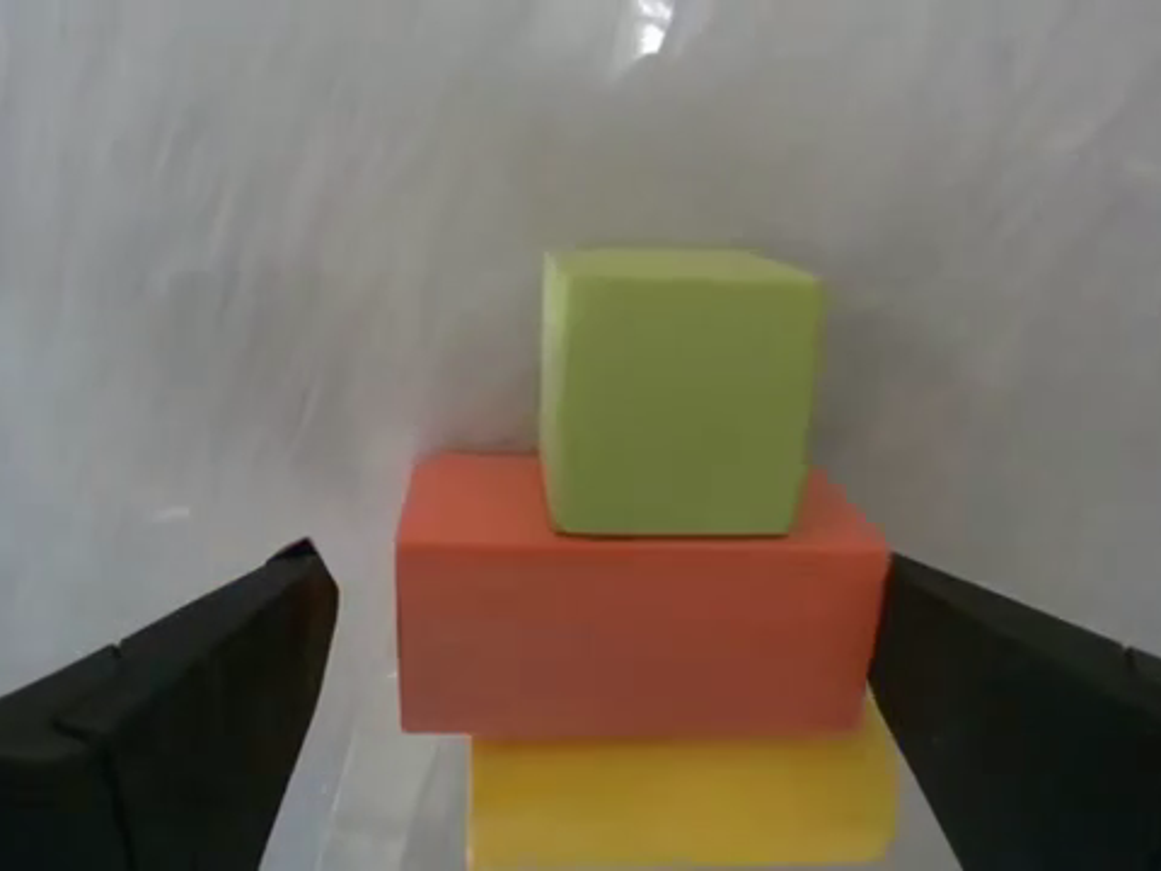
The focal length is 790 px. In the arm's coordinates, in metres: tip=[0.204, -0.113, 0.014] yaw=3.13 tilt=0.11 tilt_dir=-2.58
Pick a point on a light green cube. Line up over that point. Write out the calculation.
Light green cube: pixel (678, 385)
Spot straight below the gripper: (597, 579)
Offset right in the picture ≈ 0.006 m
Offset up in the picture ≈ 0.031 m
Picture right, in the arm's axes = (cos(yaw), sin(yaw)) = (cos(3.13), sin(3.13)) = (-1.000, 0.012)
Picture up, in the arm's axes = (-sin(yaw), cos(yaw)) = (-0.012, -1.000)
Move = offset right × picture right + offset up × picture up = 0.006 × (-1.000, 0.012) + 0.031 × (-0.012, -1.000) = (-0.006, -0.031) m
New position = tip + move = (0.204, -0.113) + (-0.006, -0.031) = (0.198, -0.144) m
Length of the move = √((-0.006)² + (-0.031)²) = 0.032 m
Lined up before moving (within 0.02 m)? 0.032 ≥ 0.02, so no
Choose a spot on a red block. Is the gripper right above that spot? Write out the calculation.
Red block: pixel (639, 603)
Spot straight below the gripper: (597, 579)
Offset right in the picture ≈ 0.002 m
Offset up in the picture ≈ 0.005 m (measured in the arm's xy plane; from this camera angle, the point appears below the landing spot)
Picture right, in the arm's axes = (cos(yaw), sin(yaw)) = (cos(3.13), sin(3.13)) = (-1.000, 0.012)
Picture up, in the arm's axes = (-sin(yaw), cos(yaw)) = (-0.012, -1.000)
Move = offset right × picture right + offset up × picture up = 0.002 × (-1.000, 0.012) + 0.005 × (-0.012, -1.000) = (-0.002, -0.005) m
New position = tip + move = (0.204, -0.113) + (-0.002, -0.005) = (0.202, -0.118) m
Length of the move = √((-0.002)² + (-0.005)²) = 0.005 m
Lined up (within 0.02 m)? 0.005 < 0.02, so yes
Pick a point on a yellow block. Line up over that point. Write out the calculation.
Yellow block: pixel (676, 799)
Spot straight below the gripper: (597, 579)
Offset right in the picture ≈ 0.008 m
Offset up in the picture ≈ -0.022 m
Picture right, in the arm's axes = (cos(yaw), sin(yaw)) = (cos(3.13), sin(3.13)) = (-1.000, 0.012)
Picture up, in the arm's axes = (-sin(yaw), cos(yaw)) = (-0.012, -1.000)
Move = offset right × picture right + offset up × picture up = 0.008 × (-1.000, 0.012) + (-0.022) × (-0.012, -1.000) = (-0.008, 0.022) m
New position = tip + move = (0.204, -0.113) + (-0.008, 0.022) = (0.196, -0.091) m
Length of the move = √((-0.008)² + 0.022²) = 0.023 m
Lined up before moving (within 0.02 m)? 0.023 ≥ 0.02, so no
